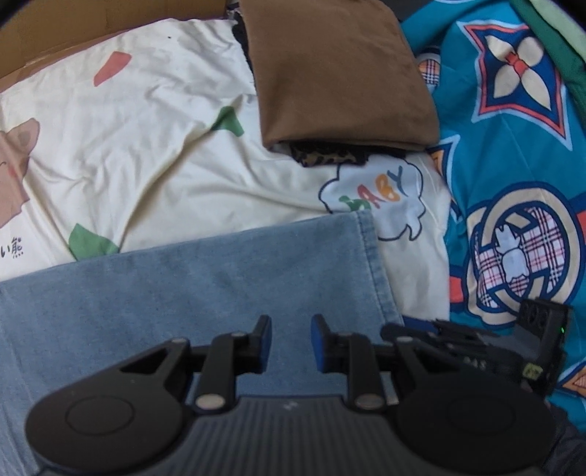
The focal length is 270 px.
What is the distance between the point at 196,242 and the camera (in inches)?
9.91

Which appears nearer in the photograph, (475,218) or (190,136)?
(190,136)

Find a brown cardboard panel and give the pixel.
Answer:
(73, 32)

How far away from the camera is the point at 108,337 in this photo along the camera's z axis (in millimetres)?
201

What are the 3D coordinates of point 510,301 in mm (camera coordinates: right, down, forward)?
(337, 65, 306)

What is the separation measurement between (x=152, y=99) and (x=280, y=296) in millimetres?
297

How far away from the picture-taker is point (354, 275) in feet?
0.965

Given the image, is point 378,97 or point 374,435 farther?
point 378,97

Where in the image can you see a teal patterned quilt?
[512, 182]

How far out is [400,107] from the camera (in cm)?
29.2

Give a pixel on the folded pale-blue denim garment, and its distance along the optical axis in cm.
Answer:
(182, 293), 23.4 cm

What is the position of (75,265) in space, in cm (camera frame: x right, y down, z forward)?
(-20.7, 0.7, 20.2)

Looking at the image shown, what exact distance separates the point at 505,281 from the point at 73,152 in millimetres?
617

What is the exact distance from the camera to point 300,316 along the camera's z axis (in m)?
0.265

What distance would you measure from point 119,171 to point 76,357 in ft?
0.658

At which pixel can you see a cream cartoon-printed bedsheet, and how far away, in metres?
(147, 128), 0.264 metres

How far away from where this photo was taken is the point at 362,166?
32.9cm

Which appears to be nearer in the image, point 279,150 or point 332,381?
point 332,381

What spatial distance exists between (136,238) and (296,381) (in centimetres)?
21.3

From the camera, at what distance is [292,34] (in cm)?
23.0

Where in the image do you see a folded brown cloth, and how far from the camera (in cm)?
[336,73], 25.4 cm

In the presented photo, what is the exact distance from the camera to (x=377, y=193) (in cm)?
33.6
